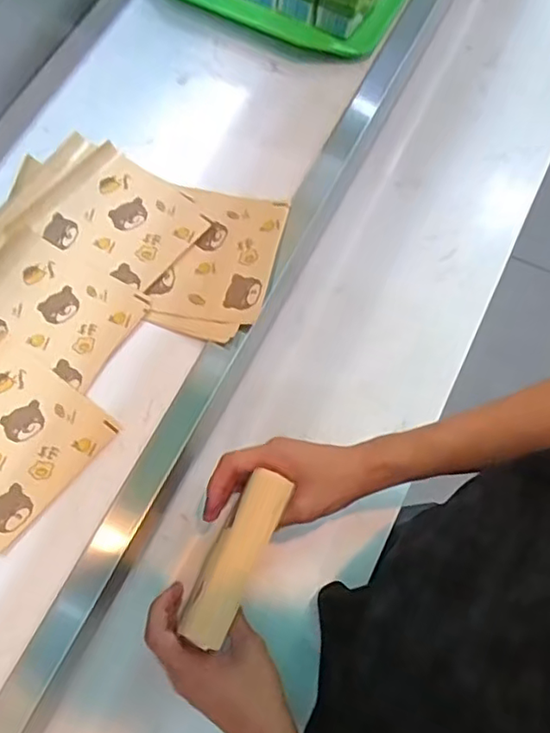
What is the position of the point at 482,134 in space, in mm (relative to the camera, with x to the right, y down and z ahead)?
(257, -283, 828)

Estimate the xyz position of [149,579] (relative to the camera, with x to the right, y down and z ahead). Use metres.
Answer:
(-0.120, 0.203, 0.549)

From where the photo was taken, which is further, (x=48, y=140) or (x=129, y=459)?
(x=48, y=140)

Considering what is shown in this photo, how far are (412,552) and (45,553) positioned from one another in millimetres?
277

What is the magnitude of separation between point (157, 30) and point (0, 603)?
0.614 m

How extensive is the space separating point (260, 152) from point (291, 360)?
0.681 feet

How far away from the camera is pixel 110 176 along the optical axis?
0.613m

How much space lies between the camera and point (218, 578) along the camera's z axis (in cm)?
44.3

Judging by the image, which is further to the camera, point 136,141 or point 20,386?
point 136,141

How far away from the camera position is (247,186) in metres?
0.626

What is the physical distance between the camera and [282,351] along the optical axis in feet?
2.140

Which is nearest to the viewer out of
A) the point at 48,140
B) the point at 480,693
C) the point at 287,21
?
the point at 480,693

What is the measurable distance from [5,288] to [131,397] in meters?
0.159

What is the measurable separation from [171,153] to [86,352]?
238 mm

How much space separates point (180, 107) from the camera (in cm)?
67.7

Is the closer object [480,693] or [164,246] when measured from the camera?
[480,693]

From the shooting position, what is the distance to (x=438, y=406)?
2.194ft

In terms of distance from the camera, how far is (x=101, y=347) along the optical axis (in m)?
0.532

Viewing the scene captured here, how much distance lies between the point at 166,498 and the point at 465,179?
1.774ft

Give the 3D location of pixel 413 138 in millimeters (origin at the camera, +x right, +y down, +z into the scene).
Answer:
(169, -276, 815)

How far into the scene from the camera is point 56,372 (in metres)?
0.516

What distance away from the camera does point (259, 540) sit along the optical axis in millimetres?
463

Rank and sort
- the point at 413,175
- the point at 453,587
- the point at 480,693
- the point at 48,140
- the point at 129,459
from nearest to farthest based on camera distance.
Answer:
the point at 480,693 → the point at 453,587 → the point at 129,459 → the point at 48,140 → the point at 413,175
